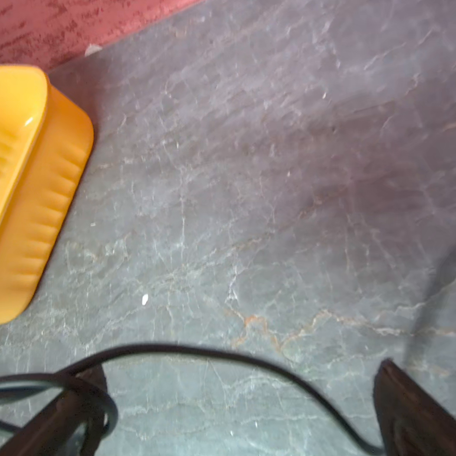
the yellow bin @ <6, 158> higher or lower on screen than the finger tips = Higher
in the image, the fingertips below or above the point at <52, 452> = Above
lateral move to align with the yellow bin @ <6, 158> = Left: 0.283 m
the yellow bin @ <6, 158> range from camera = 0.364 m
